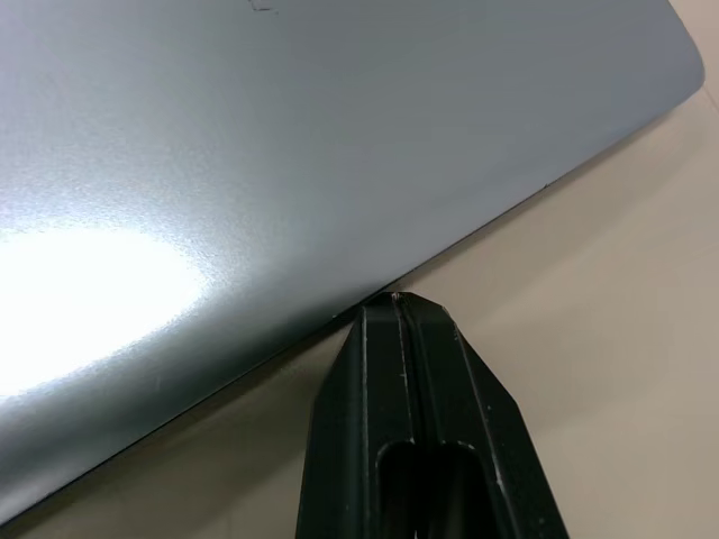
lens-to-point at x=120, y=350 distance: 70 mm
the point at x=172, y=340 distance from lens: 73 mm
depth reading for the point at x=62, y=92: 76 mm
the point at x=62, y=92 distance from the point at x=172, y=340: 48 mm
range to the point at x=384, y=143: 91 mm
